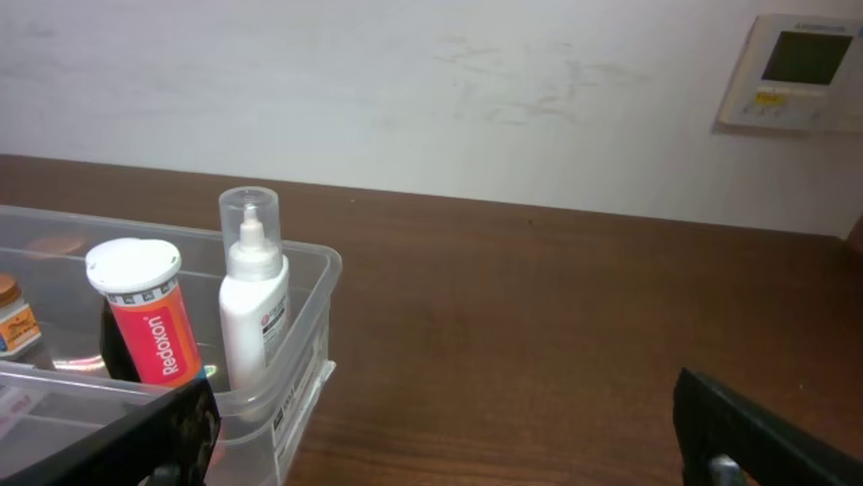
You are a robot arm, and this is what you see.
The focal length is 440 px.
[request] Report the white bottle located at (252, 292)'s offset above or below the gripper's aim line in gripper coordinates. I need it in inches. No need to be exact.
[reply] 2 inches down.
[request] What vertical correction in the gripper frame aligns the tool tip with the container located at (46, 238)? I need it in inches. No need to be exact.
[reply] 2 inches down.
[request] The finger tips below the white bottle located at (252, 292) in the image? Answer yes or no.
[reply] Yes.
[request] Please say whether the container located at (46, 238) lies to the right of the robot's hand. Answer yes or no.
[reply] No.
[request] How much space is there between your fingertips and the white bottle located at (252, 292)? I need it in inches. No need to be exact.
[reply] 7 inches.
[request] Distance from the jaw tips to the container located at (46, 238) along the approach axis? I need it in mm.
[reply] 196 millimetres.
